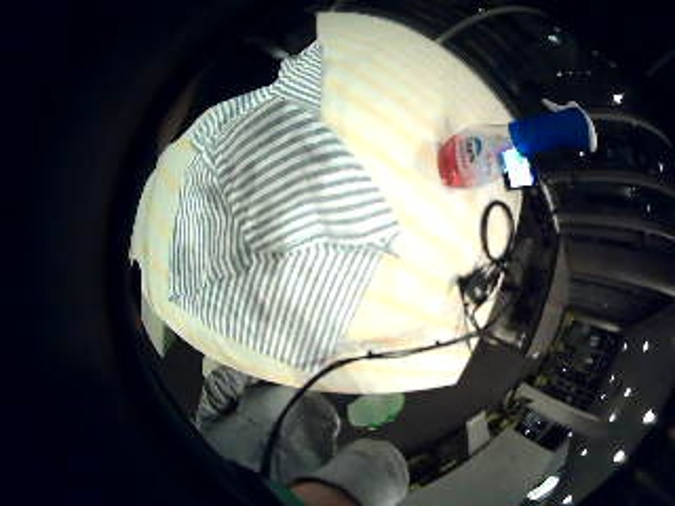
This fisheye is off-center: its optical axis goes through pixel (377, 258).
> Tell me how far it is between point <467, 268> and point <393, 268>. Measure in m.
About 0.178 metres.
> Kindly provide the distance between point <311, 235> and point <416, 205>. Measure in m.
About 0.169 metres.
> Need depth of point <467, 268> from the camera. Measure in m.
About 0.313 metres.
